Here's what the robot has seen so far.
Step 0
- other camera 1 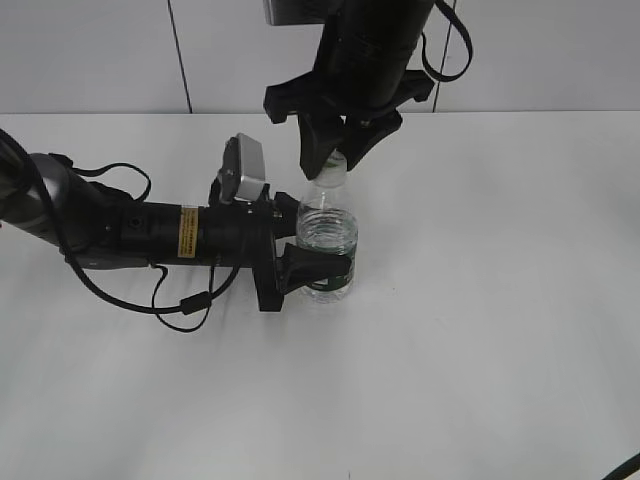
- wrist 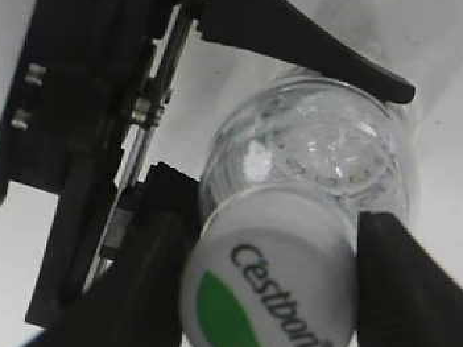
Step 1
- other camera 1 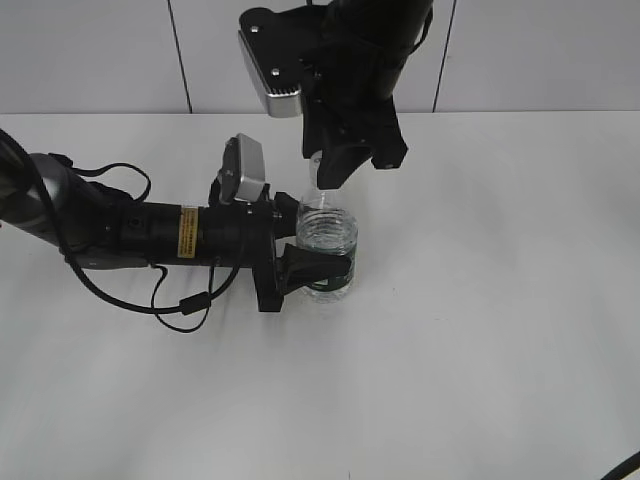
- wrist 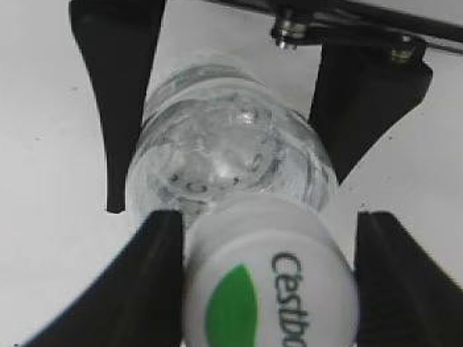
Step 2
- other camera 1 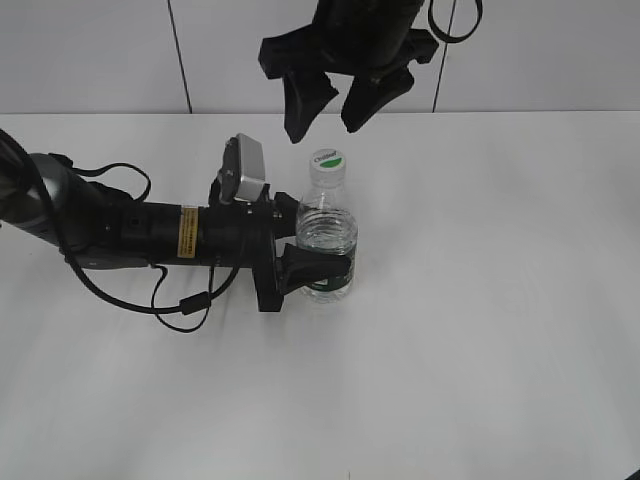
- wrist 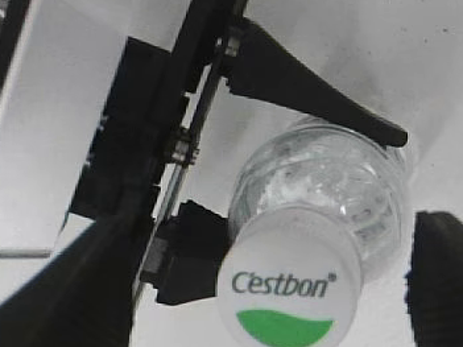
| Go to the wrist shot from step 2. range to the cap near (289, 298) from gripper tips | 18mm |
